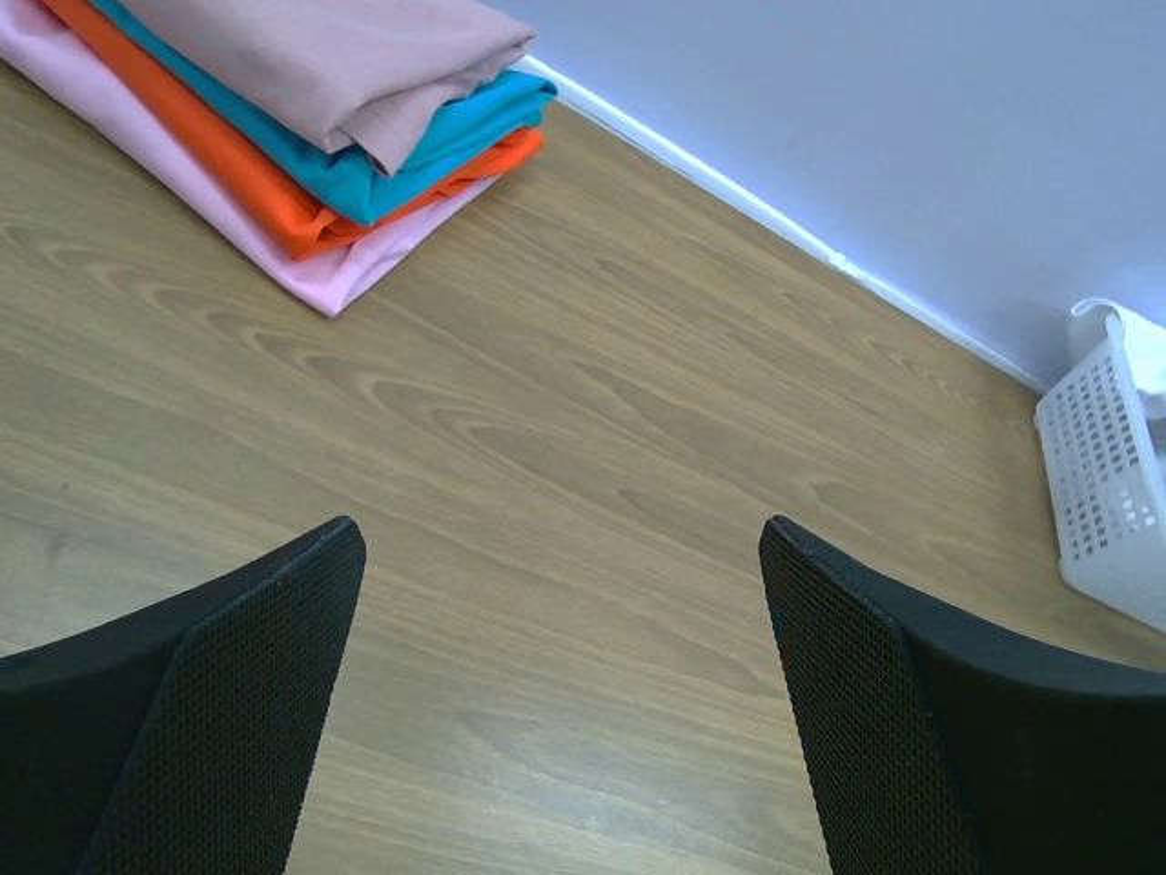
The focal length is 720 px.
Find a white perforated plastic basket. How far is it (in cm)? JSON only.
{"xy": [1106, 487], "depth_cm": 55.9}
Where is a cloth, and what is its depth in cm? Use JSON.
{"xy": [39, 44], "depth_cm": 35.5}
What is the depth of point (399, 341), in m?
0.400
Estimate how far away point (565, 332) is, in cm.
45.8
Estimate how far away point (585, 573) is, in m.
0.389
